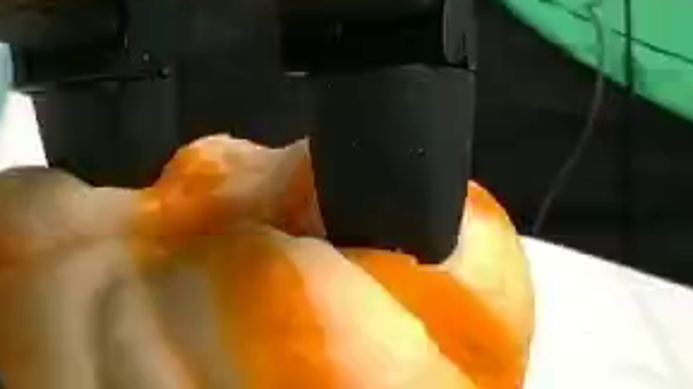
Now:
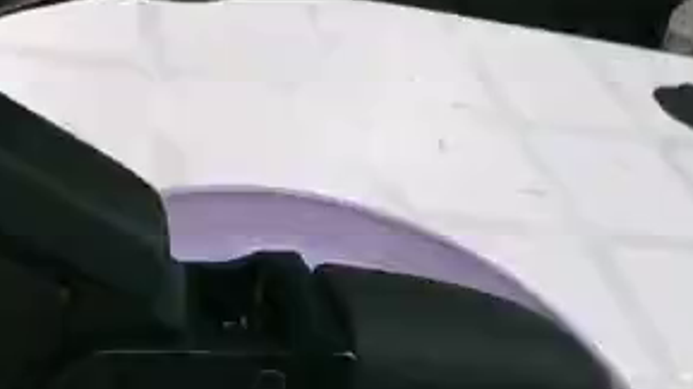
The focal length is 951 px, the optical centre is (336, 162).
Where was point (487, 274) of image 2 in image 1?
out of view
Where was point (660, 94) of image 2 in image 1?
out of view
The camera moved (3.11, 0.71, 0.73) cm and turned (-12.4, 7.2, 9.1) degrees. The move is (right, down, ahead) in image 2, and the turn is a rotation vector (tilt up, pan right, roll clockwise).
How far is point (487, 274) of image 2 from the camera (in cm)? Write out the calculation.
Same point in image 1: out of view, so can't triangulate
Estimated depth ≈ 32.0 cm
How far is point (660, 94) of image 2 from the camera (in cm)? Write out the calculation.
Same point in image 1: out of view, so can't triangulate
Estimated depth ≈ 57.5 cm
